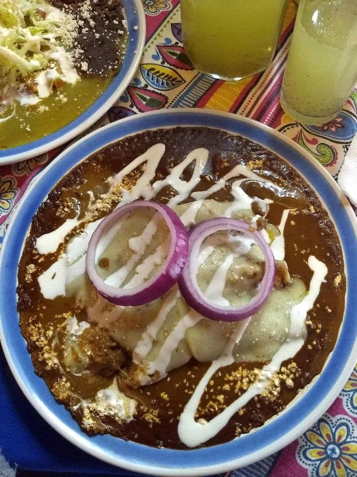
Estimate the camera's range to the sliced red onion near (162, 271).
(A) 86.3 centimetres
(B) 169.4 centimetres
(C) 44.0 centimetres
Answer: C
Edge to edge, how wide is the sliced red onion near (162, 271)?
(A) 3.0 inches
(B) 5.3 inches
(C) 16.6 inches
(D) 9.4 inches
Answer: A
